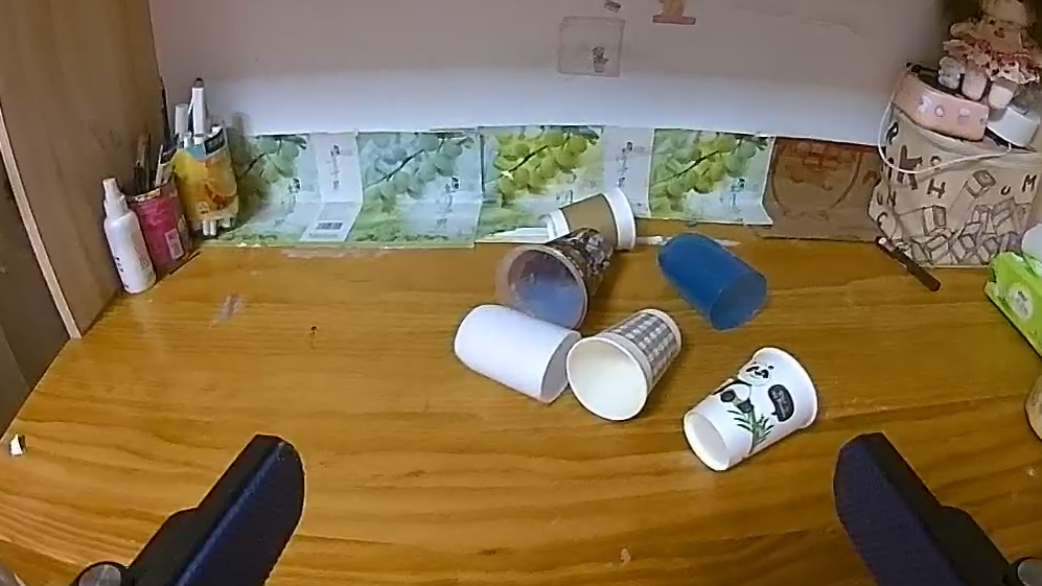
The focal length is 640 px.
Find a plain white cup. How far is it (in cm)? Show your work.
Position in the image: (507, 348)
Edge pixels: (502, 383), (527, 314)
Span in pixels = sqrt((527 - 502)**2 + (383 - 314)**2) = 73 px
True span ~ 5.8 cm
Distance = focal length * true span / span in pixels = 640 * 5.8 / 73 = 50.8 cm
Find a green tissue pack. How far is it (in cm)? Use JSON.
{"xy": [1029, 290], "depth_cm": 56.5}
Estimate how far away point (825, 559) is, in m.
0.381
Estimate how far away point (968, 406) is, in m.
0.499
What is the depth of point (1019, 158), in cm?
62.3
